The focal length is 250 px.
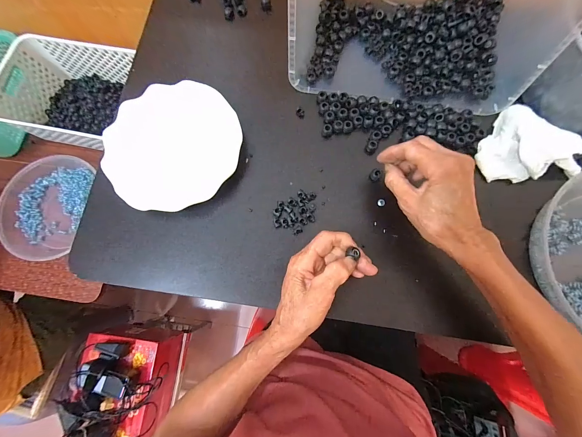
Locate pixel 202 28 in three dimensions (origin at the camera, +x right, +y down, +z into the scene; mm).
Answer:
(-145, -310, 414)

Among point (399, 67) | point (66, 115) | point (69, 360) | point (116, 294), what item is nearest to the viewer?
point (399, 67)

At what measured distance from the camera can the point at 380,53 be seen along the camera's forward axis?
37.8 centimetres

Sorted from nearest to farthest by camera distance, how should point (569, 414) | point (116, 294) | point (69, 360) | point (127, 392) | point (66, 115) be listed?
point (569, 414)
point (66, 115)
point (127, 392)
point (69, 360)
point (116, 294)

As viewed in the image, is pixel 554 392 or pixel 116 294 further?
pixel 116 294

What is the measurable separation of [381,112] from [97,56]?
632 mm

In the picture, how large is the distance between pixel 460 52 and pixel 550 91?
4.79 inches

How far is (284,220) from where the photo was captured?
0.327m

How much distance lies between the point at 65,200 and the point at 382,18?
711 mm

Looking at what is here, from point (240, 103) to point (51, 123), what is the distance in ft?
1.808

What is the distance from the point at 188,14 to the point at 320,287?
1.578 feet

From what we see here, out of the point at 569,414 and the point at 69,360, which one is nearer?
the point at 569,414

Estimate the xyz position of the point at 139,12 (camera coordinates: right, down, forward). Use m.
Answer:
(-0.290, -0.393, 0.484)

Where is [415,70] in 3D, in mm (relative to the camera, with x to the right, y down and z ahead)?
(176, -209, 358)

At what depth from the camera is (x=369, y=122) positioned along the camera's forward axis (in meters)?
0.350

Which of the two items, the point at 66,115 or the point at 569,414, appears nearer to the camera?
the point at 569,414

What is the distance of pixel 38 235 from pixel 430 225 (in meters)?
0.772

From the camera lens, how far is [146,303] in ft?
3.593

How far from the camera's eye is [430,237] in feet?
0.810

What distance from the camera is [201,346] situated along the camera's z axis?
103.2cm

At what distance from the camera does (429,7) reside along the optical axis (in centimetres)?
36.2

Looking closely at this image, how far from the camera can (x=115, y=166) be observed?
1.074 ft

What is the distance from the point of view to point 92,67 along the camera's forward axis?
0.598 metres
